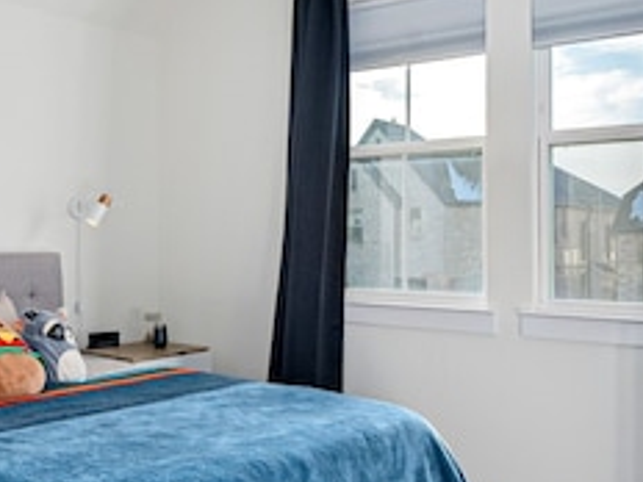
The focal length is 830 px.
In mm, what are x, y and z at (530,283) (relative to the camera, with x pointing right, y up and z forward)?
(851, -186, 3642)

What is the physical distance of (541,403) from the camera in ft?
11.8

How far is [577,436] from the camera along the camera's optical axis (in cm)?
353

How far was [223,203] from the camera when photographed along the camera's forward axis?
4554 millimetres

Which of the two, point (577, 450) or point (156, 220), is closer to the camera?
point (577, 450)

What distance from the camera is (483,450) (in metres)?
3.74

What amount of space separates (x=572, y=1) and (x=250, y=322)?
215cm

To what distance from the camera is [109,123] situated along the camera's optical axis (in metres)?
4.53

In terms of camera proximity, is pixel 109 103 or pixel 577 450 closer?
pixel 577 450

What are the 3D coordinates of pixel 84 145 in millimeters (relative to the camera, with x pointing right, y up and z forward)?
(-1308, 522, 4383)

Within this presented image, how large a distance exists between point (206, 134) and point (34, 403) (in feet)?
7.48

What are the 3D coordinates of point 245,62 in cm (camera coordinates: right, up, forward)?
(-43, 96, 447)

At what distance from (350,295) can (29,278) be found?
1592 mm

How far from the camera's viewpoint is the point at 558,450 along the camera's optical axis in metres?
3.57

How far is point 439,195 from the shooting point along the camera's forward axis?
397 cm

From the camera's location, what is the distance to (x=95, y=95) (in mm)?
4458

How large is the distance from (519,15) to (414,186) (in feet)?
2.88

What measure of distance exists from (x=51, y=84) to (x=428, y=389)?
244cm

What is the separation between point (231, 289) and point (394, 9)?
5.47 ft

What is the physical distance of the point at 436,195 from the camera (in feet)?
13.1
